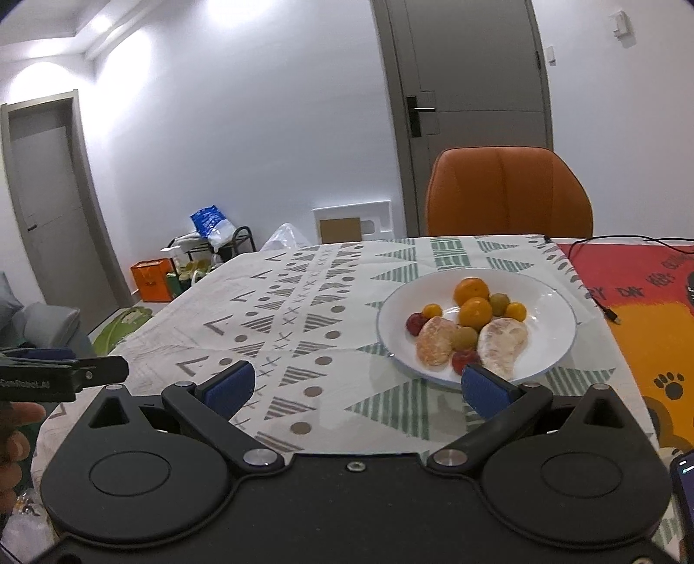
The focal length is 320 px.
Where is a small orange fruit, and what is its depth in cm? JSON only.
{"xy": [476, 314], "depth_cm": 31.5}
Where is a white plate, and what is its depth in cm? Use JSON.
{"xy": [550, 320], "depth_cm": 29.4}
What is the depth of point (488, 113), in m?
1.435
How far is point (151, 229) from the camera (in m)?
2.198
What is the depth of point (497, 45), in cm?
123.7
